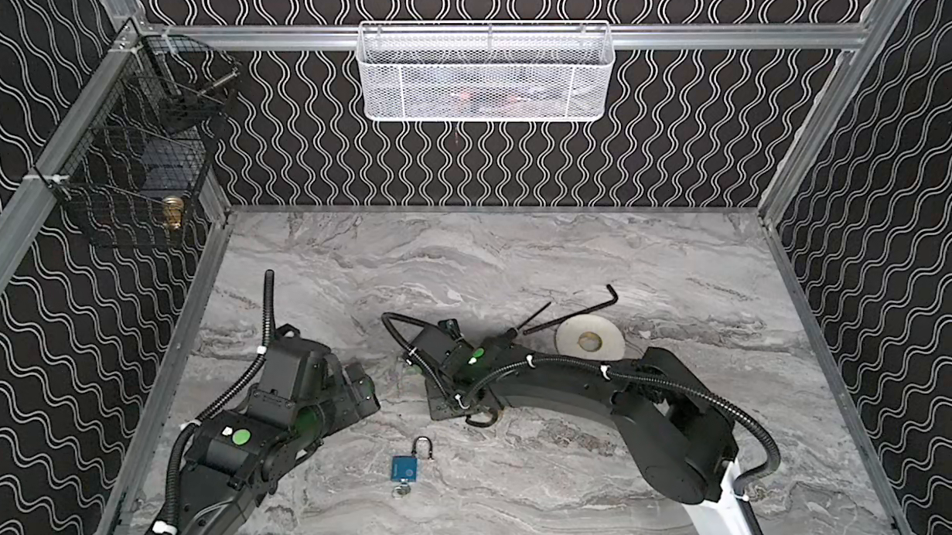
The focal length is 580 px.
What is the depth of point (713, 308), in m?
1.068
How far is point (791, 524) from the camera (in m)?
0.840
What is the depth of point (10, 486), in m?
0.697
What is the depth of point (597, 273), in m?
1.122
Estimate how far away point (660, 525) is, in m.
0.835
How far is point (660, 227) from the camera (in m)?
1.202
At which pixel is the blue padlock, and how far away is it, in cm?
(404, 468), 87.1 cm
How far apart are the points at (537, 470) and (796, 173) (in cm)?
79.0
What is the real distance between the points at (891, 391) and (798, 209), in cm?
41.3
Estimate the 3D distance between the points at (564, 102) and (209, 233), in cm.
81.0
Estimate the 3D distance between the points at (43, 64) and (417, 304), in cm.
65.2
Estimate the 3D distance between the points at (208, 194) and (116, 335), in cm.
39.5
